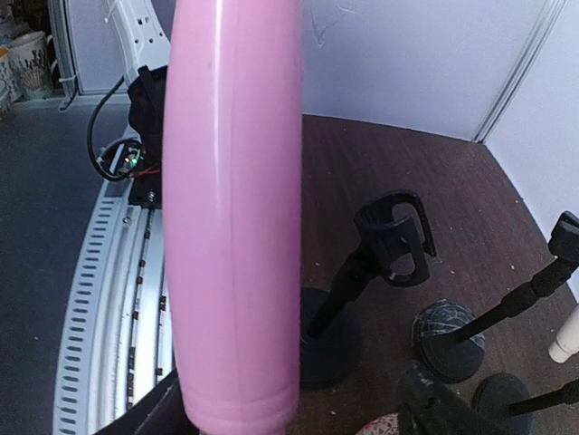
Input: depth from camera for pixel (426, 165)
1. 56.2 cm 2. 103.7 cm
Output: 1.
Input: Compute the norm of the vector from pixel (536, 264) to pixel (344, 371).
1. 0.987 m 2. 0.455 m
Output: 2.
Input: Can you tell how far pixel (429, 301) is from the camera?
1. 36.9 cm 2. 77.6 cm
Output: 1.
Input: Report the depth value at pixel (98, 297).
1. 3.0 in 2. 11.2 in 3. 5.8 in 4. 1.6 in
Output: 2.
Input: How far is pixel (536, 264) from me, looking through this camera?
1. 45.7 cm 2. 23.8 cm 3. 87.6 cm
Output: 1.
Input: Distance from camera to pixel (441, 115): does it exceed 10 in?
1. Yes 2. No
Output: 1.
